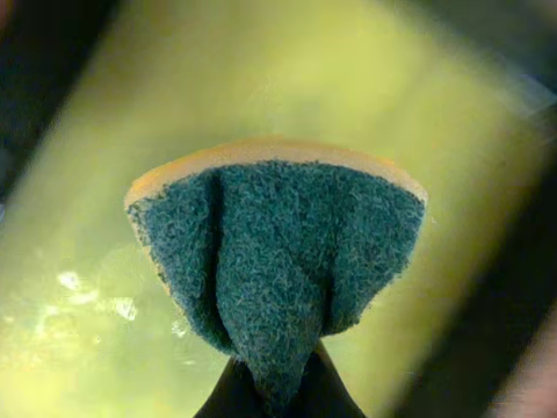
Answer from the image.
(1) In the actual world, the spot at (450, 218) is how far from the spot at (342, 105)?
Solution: Approx. 64 mm
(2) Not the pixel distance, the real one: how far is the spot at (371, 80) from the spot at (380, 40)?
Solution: Approx. 15 mm
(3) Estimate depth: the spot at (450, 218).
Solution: Approx. 152 mm
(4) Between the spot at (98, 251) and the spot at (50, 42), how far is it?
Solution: Approx. 73 mm
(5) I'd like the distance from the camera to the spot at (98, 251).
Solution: Approx. 138 mm
